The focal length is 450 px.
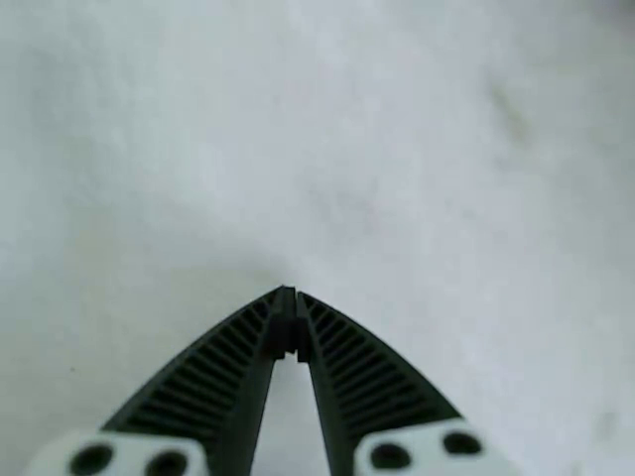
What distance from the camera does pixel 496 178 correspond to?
0.424 ft

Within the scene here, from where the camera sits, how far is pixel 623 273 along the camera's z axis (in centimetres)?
12.6

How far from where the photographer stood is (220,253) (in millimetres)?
141

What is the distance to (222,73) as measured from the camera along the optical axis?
13.8 cm

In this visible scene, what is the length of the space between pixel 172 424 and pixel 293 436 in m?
0.07

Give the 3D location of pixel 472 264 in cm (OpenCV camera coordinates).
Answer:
(4.5, 0.8, 13.1)

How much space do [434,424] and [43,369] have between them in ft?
0.44

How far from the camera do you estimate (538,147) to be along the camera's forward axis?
127 millimetres

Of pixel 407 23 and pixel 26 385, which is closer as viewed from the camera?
pixel 407 23

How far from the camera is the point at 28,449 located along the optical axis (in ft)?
0.51

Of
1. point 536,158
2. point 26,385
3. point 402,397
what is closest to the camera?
point 402,397

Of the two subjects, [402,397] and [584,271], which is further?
[584,271]

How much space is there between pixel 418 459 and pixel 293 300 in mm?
61

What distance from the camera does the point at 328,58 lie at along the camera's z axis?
13.3cm

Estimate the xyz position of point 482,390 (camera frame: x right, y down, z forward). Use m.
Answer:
(0.049, 0.045, 0.133)

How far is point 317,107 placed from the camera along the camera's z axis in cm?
13.4

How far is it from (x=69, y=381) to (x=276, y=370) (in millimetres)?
71

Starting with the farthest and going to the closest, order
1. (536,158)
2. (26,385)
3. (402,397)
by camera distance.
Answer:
1. (26,385)
2. (536,158)
3. (402,397)

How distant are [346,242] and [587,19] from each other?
0.09 m

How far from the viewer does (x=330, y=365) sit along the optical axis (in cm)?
9.7

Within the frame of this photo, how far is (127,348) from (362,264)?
8.2 cm

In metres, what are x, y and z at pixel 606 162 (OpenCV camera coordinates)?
(0.080, -0.021, 0.125)
